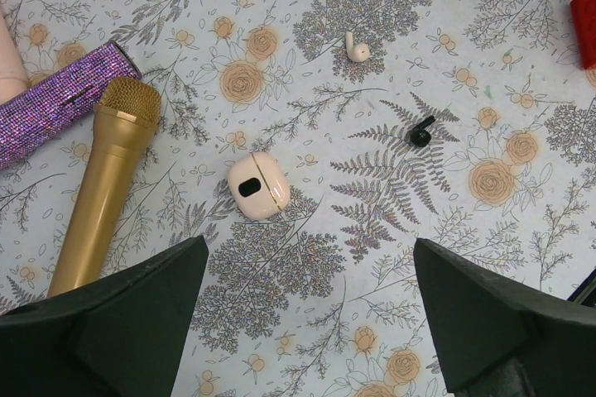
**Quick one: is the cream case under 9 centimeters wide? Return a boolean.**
True

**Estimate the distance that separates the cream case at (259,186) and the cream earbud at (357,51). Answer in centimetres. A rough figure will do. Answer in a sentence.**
The actual distance between the cream case at (259,186) and the cream earbud at (357,51) is close to 14 centimeters.

